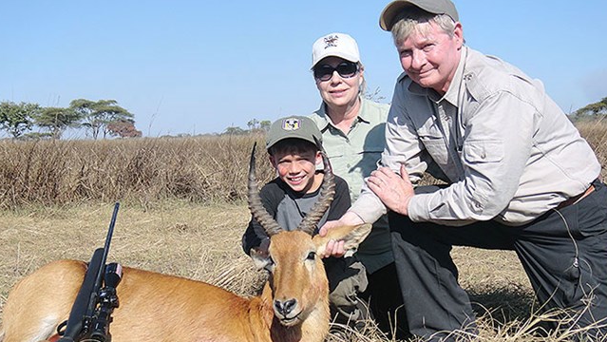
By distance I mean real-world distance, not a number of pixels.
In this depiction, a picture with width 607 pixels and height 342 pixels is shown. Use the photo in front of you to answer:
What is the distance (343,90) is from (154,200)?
9770 millimetres

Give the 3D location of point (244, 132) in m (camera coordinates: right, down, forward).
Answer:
(-2.00, -1.31, 20.93)

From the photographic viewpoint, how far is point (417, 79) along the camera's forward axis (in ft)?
16.1

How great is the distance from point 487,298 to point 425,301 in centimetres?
225

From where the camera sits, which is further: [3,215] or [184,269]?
[3,215]

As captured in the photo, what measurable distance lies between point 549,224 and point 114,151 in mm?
13002

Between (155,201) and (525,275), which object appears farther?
(155,201)

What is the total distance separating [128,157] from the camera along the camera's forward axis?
15515 millimetres

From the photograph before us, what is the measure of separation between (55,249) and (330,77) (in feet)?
20.6

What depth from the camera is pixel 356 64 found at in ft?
21.1

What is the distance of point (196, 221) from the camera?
1316cm

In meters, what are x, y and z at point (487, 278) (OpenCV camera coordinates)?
(2.40, 1.41, 8.00)

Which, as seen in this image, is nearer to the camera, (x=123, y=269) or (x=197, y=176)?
(x=123, y=269)

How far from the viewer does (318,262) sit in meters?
4.88

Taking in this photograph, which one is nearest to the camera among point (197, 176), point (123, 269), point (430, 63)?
point (430, 63)

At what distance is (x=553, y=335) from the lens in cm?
474

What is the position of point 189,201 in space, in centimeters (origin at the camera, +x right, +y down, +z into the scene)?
(-294, 80, 1585)

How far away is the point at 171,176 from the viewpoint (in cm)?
1590

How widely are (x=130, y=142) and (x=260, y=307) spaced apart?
1356 centimetres

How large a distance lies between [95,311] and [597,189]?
4.08 m

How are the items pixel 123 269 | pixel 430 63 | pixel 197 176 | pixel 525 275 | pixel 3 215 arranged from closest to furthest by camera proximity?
pixel 430 63 → pixel 123 269 → pixel 525 275 → pixel 3 215 → pixel 197 176

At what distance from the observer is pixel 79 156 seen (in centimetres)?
1505

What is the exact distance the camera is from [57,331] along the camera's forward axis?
4964 mm
